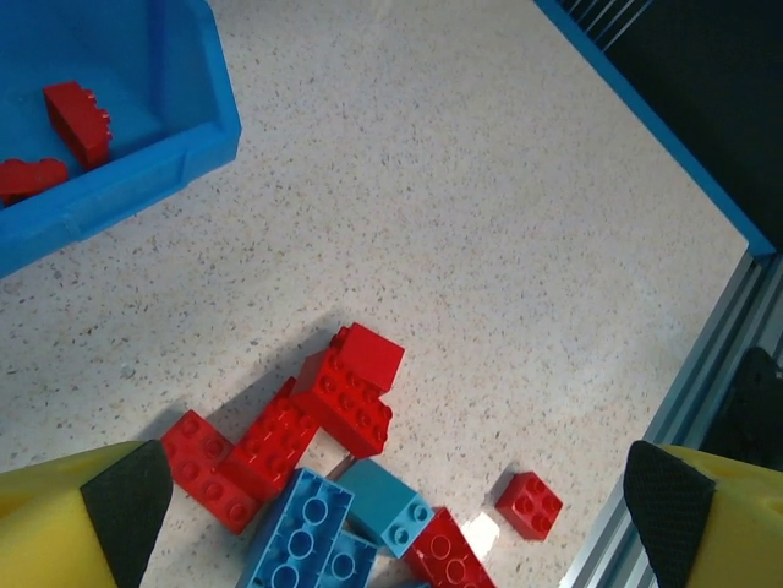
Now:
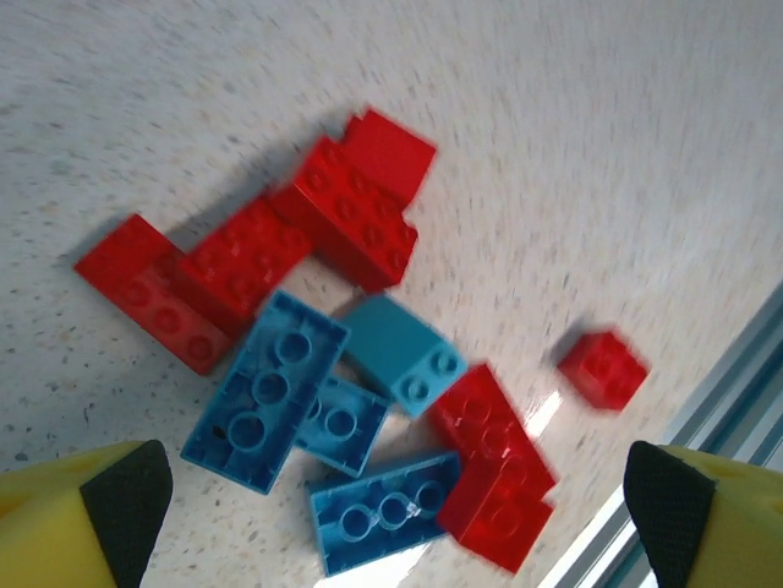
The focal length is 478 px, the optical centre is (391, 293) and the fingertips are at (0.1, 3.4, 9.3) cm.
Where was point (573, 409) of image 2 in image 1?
[509, 541]
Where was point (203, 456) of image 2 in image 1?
out of view
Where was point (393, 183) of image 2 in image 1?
[375, 378]
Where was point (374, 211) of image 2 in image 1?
[363, 400]
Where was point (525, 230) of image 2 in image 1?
[465, 399]
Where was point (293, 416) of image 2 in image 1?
[313, 564]
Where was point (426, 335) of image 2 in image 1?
[404, 491]
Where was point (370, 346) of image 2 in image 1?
[362, 501]
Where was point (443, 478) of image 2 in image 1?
out of view
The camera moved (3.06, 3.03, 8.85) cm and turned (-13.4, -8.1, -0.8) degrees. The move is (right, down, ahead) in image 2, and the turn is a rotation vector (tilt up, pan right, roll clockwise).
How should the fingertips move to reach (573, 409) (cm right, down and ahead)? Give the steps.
Same point in image 1: (509, 541)
Lens distortion: small, but the parallax is too slight for a reliable depth
Depth by eye ~ 24.6 cm
Right of the camera = (x - centre x) * depth / focal length = (573 - 391) * 24.6 / 478 = 9.4 cm
Down from the camera = (y - centre y) * depth / focal length = (409 - 293) * 24.6 / 478 = 6.0 cm
From the fingertips = (right, down, depth) - fingertips = (9.4, 6.0, 24.6) - (0.1, 3.4, 9.3) = (9.3, 2.6, 15.3) cm
If I closed now, would that point be between the fingertips? no
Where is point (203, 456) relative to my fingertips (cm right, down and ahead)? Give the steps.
Same point in image 1: out of view, so can't triangulate
Depth by eye ~ 15.5 cm
Right of the camera = (x - centre x) * depth / focal length = (203 - 391) * 15.5 / 478 = -6.1 cm
Down from the camera = (y - centre y) * depth / focal length = (456 - 293) * 15.5 / 478 = 5.3 cm
From the fingertips = (right, down, depth) - fingertips = (-6.1, 5.3, 15.5) - (0.1, 3.4, 9.3) = (-6.2, 1.9, 6.2) cm
If I closed now, would that point be between the fingertips? no
